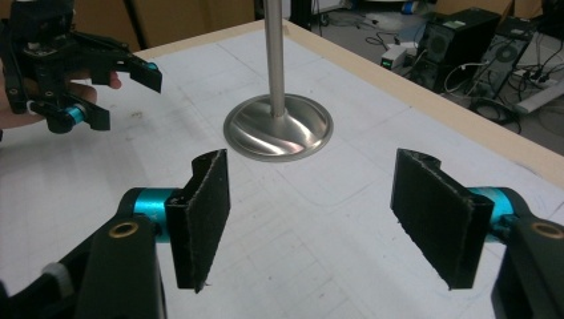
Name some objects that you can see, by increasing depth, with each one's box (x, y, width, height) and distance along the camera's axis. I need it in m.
- silver metal stand: [223, 0, 110, 162]; 0.379 m
- black computer tower: [470, 17, 66, 81]; 1.365 m
- black computer tower: [410, 8, 90, 85]; 1.421 m

